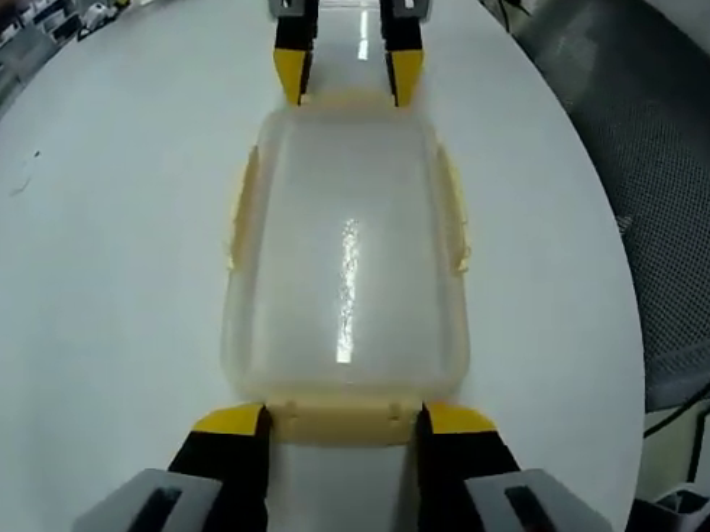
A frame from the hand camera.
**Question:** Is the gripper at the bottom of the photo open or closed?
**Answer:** Partly open

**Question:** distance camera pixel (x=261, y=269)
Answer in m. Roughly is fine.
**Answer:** 0.14

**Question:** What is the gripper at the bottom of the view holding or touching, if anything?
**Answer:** The pale yellow clip of a clear plastic container

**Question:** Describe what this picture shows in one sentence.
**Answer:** A clear plastic container with pale yellow clips sits on a white table between black and yellow gripper fingers at the top and bottom of the view, with a dark mesh chair to the right.

